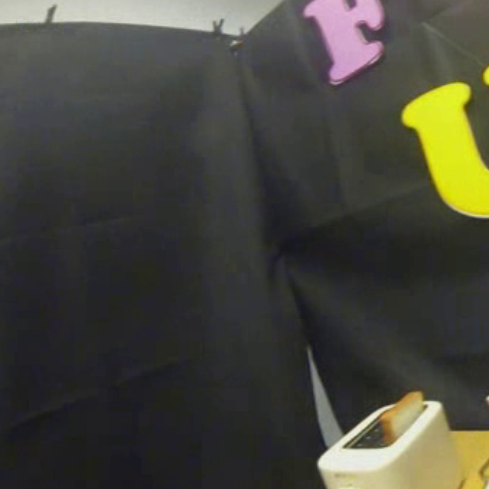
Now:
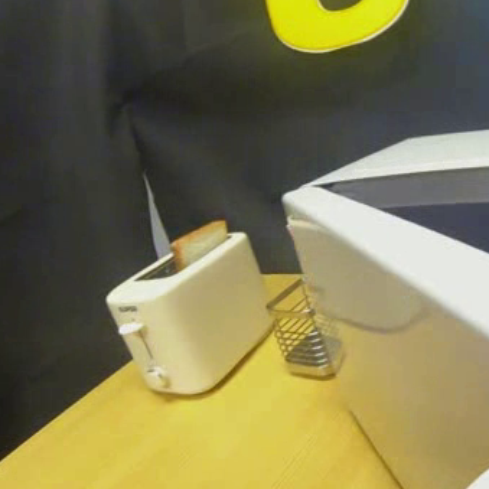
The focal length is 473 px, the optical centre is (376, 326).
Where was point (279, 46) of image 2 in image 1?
[445, 209]
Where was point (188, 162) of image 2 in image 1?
[350, 317]
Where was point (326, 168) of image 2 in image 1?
out of view
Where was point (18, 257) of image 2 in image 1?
[183, 401]
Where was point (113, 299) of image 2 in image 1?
[325, 465]
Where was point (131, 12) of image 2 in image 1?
[278, 160]
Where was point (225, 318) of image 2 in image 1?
[426, 479]
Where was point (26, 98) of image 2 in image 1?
[184, 243]
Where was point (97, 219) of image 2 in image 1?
[262, 372]
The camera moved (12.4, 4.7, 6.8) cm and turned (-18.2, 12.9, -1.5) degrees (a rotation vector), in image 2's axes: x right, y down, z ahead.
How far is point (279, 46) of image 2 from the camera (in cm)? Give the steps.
Same point in image 1: (445, 209)
Lens distortion: too large to triangulate
Depth by eye ≈ 68.3 cm
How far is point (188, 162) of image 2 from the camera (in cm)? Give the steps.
Same point in image 1: (350, 317)
Lens distortion: too large to triangulate
Depth by eye ≈ 91.2 cm
